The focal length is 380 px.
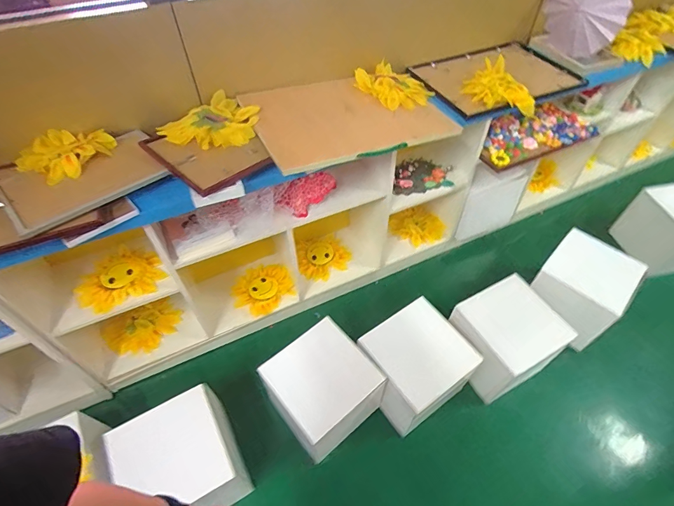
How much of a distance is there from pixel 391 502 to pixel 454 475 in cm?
25.8

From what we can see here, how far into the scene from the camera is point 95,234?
960 millimetres

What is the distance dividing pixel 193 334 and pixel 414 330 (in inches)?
35.54

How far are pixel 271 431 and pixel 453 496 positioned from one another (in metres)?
0.734

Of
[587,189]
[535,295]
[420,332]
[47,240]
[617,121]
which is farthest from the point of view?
[587,189]

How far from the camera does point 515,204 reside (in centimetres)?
179.9

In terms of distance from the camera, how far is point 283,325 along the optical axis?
5.686ft

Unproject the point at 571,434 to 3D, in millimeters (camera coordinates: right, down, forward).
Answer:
(885, 684, 1439)

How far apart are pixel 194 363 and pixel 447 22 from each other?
175.5 centimetres

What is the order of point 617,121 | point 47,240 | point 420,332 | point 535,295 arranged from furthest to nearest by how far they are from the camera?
point 617,121, point 535,295, point 420,332, point 47,240

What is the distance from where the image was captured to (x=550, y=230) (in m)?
2.097

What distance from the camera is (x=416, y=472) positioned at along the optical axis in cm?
144.2

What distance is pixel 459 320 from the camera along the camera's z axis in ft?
4.748

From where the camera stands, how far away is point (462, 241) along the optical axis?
1.890 meters

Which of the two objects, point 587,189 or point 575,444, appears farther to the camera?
point 587,189

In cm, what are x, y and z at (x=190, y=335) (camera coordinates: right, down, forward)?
(-60.7, 34.3, 158.1)

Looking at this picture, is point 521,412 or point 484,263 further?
point 484,263

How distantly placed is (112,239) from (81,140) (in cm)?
38.0

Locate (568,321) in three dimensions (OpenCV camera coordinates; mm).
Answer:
(902, 266, 1486)

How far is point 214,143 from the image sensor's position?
3.604ft

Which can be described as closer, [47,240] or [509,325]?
[47,240]

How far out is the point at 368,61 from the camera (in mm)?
1564

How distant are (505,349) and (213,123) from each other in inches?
52.43
